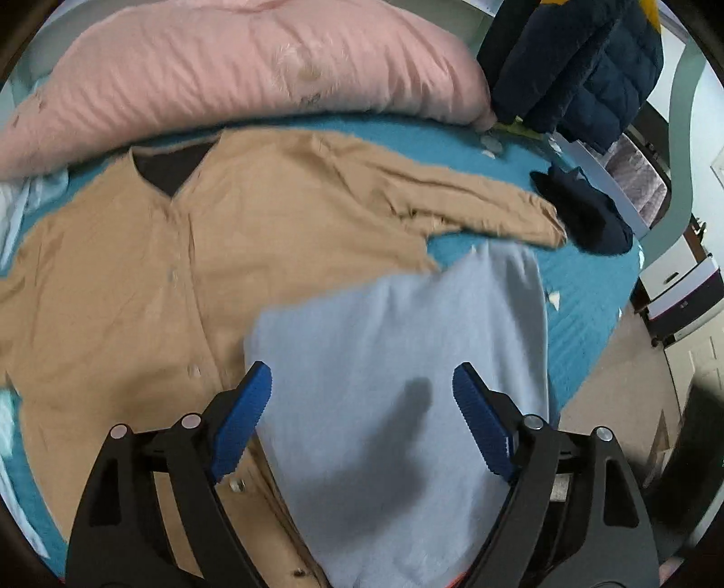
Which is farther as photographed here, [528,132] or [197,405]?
[528,132]

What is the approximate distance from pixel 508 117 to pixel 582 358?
0.473 m

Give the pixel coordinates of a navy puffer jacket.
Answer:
[588, 59]

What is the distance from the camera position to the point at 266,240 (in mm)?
251

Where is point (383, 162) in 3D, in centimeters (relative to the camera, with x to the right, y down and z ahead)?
(3.0, -17.3, 34.1)

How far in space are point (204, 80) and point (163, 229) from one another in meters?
0.227

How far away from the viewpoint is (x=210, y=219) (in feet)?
0.811

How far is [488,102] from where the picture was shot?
0.443 meters

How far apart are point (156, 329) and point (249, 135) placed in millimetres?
286

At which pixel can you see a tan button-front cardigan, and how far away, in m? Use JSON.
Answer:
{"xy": [136, 281], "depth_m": 0.190}

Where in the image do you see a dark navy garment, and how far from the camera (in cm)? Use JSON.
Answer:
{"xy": [584, 213], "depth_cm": 40.5}

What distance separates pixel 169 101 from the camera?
24.1 cm

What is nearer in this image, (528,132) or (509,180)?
(509,180)

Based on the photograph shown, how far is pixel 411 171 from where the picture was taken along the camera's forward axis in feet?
1.137

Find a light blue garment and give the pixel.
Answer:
(398,344)

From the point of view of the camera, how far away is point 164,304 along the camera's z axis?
0.621ft

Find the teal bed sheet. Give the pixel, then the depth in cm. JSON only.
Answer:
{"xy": [579, 281], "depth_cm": 37.9}

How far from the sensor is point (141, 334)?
0.168 metres

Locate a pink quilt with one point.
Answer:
(226, 68)

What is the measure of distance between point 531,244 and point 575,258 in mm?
138

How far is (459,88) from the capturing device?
1.324 ft

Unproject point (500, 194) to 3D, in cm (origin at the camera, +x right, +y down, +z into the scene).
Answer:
(22.2, -15.5, 38.3)

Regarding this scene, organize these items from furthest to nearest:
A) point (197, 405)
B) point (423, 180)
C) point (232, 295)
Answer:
point (423, 180)
point (232, 295)
point (197, 405)
